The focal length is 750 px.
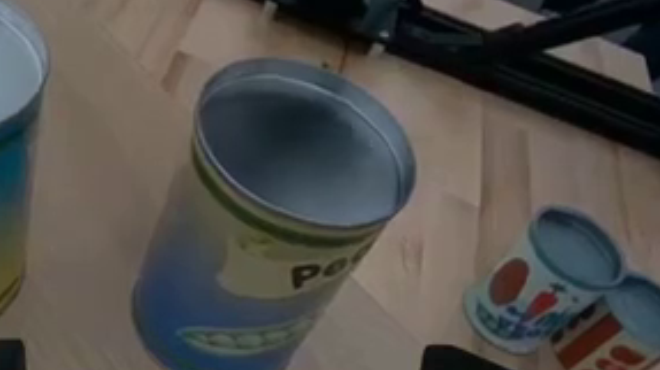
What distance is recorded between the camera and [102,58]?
369mm

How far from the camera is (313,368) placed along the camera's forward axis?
0.293m

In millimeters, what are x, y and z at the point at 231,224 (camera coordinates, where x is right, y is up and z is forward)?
(-28, -11, 211)

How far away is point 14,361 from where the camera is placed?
0.299 feet

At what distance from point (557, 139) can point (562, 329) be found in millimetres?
249

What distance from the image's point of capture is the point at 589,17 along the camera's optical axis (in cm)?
71.5

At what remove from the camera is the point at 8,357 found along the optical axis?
3.52 inches

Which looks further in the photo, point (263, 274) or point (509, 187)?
point (509, 187)

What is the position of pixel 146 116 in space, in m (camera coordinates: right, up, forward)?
(-0.089, 0.034, 0.354)

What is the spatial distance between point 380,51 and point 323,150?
524mm

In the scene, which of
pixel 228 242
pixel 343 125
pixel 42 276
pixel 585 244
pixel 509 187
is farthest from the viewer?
pixel 509 187

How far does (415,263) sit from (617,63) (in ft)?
1.448

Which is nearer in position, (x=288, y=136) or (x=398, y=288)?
(x=288, y=136)

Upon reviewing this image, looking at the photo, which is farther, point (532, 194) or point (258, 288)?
point (532, 194)

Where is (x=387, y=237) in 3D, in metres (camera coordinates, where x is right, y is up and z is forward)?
(0.040, -0.040, 0.577)

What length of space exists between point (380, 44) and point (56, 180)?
469mm

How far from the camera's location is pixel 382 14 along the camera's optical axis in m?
0.734

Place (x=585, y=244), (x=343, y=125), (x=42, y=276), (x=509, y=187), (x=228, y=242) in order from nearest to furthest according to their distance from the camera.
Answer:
(x=228, y=242) → (x=343, y=125) → (x=42, y=276) → (x=585, y=244) → (x=509, y=187)

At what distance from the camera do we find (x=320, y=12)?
723 millimetres

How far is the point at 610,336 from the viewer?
0.526 metres

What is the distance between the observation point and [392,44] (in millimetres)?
744

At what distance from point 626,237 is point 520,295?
0.215 metres

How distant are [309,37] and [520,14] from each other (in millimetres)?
278
